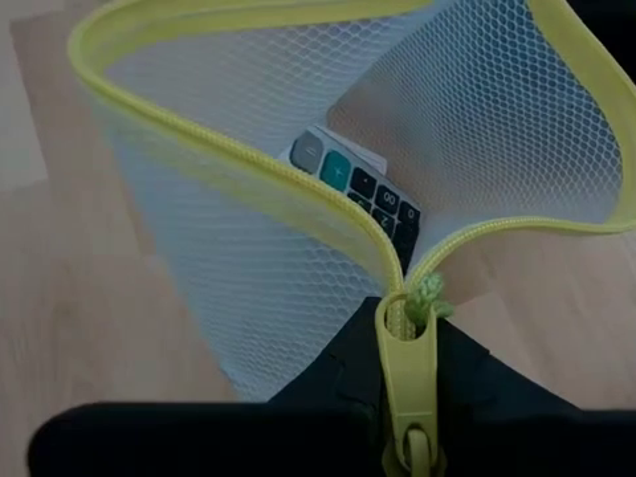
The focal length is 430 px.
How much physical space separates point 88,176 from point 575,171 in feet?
0.98

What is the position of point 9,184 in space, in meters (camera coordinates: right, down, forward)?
(-0.206, -0.036, 0.302)

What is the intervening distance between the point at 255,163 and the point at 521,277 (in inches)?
9.85

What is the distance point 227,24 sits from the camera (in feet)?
0.54

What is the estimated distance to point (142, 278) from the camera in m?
0.29

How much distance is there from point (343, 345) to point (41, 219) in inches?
11.45

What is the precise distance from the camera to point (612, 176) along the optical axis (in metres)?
0.17

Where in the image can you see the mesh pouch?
(274, 183)

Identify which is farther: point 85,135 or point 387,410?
point 85,135

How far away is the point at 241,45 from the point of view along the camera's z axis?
0.569 ft

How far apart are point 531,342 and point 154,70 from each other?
0.28 m

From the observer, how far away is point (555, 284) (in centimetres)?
29.9

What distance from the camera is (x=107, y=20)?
14.5 cm

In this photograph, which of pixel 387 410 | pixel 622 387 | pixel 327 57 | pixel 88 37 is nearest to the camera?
pixel 387 410

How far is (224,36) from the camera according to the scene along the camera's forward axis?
0.554 ft

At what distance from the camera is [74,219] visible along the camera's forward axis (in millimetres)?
297

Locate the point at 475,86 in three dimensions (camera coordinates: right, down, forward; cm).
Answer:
(7.6, -7.3, 20.3)

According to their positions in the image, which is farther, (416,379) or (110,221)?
(110,221)
